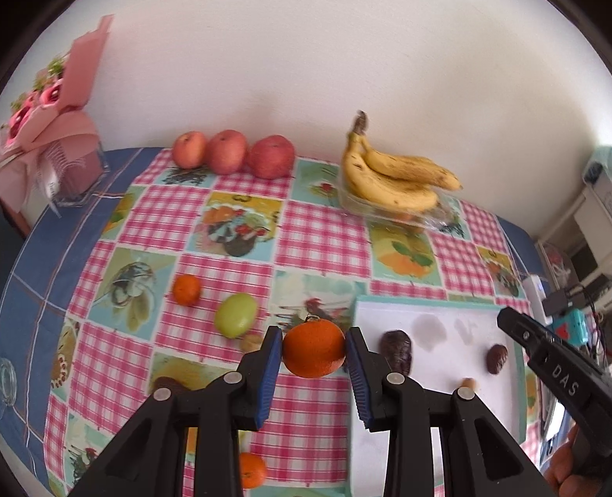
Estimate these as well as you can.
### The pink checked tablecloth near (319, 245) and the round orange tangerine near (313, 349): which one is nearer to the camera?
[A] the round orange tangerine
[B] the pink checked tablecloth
A

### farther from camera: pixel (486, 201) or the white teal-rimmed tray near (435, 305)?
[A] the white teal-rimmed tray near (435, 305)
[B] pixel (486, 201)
B

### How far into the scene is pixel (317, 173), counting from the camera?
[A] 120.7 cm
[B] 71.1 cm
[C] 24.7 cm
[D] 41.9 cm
D

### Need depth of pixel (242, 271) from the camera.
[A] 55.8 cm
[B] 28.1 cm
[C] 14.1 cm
B

